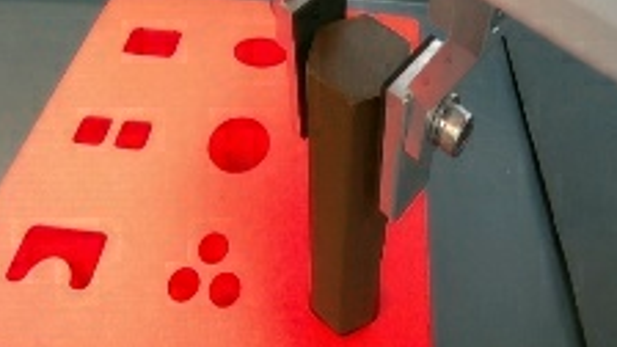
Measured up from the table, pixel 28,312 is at 4.9 cm.
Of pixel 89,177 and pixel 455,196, pixel 89,177 is higher.
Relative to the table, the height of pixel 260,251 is 4.9 cm.
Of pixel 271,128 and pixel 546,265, pixel 271,128 is higher.
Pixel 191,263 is 4.9 cm above the table.
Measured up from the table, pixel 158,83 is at 4.9 cm.
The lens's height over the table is 22.3 cm.
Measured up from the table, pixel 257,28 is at 4.9 cm.
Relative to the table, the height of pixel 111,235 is 4.9 cm.
